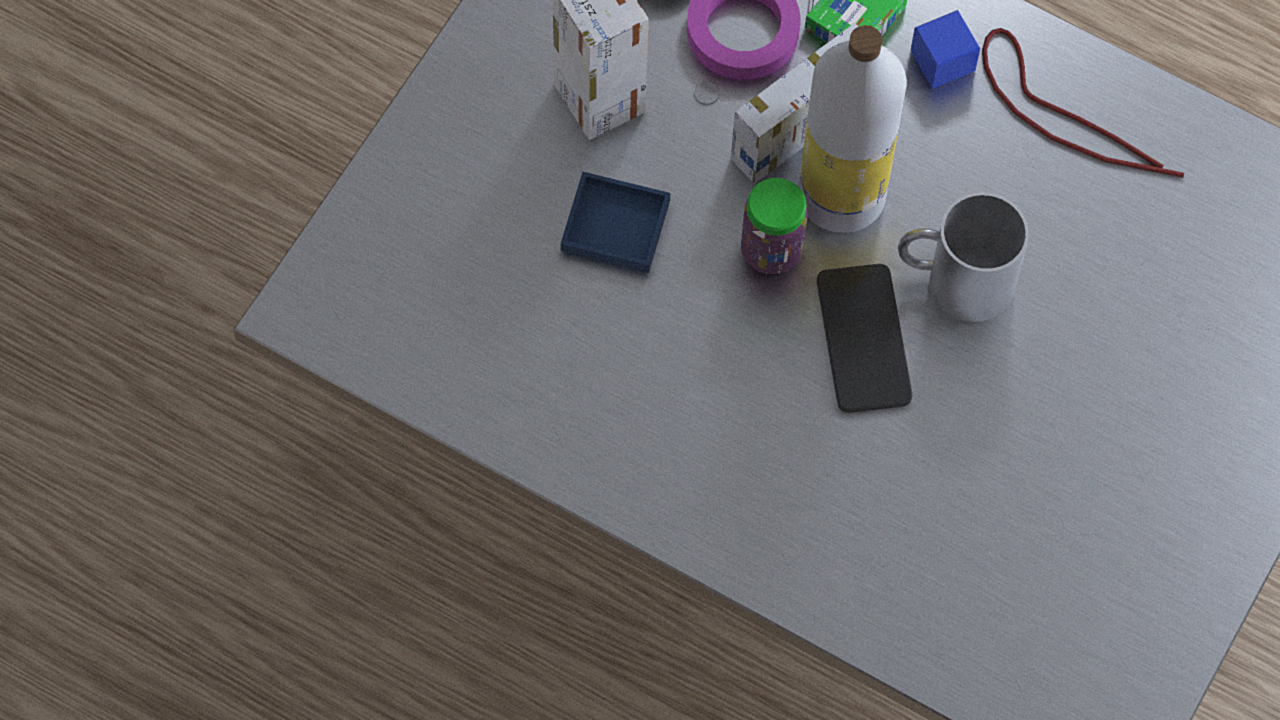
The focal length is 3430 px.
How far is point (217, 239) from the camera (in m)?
4.078
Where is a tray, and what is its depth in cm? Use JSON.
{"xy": [615, 222], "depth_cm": 340.4}
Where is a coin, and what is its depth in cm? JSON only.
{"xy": [706, 93], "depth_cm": 346.6}
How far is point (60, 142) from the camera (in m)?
4.127
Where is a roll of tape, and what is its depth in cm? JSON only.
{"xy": [743, 60], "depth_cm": 345.8}
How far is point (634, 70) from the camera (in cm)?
336.4
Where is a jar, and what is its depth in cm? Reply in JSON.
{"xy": [774, 226], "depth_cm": 329.7}
